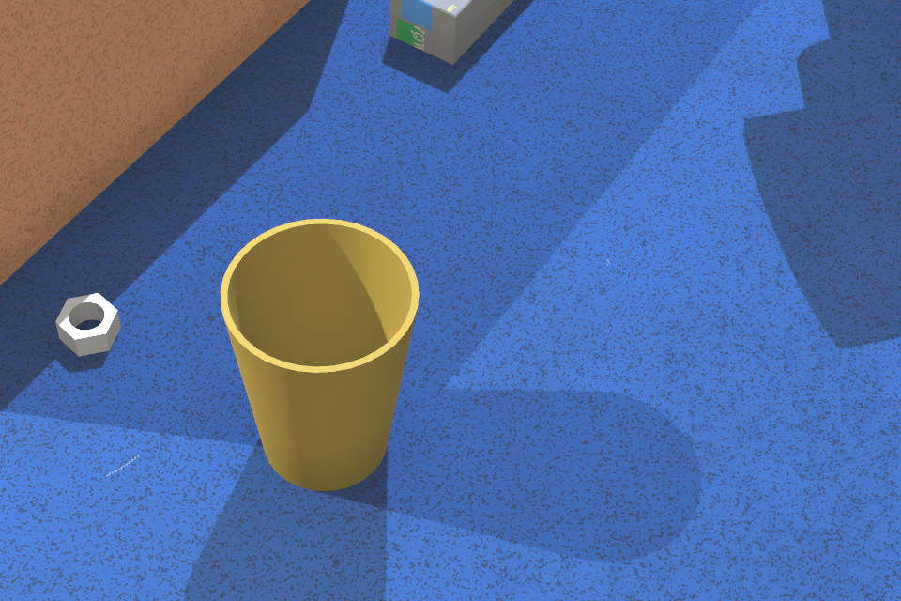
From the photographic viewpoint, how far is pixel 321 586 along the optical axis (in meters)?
0.73

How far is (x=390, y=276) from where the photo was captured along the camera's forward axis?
0.72 m

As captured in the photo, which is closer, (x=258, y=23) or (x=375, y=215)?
(x=375, y=215)

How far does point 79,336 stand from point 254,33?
226 mm

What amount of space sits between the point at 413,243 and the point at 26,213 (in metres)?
0.19

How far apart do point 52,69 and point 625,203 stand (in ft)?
0.98

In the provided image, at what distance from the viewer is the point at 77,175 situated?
2.778ft

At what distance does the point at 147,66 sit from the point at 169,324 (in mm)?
137

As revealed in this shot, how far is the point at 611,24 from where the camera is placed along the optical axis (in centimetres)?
96.9

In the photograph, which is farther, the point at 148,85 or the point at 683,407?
the point at 148,85

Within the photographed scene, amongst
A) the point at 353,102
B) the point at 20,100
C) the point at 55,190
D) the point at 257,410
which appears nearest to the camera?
the point at 257,410

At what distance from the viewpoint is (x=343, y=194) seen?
878mm

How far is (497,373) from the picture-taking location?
0.81 meters

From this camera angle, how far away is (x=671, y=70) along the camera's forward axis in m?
0.95

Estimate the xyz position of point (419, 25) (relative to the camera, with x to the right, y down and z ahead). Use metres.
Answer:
(-0.017, -0.153, 0.936)

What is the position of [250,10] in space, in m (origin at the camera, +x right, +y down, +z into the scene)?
(-0.109, -0.158, 0.920)

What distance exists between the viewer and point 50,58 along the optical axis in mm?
783

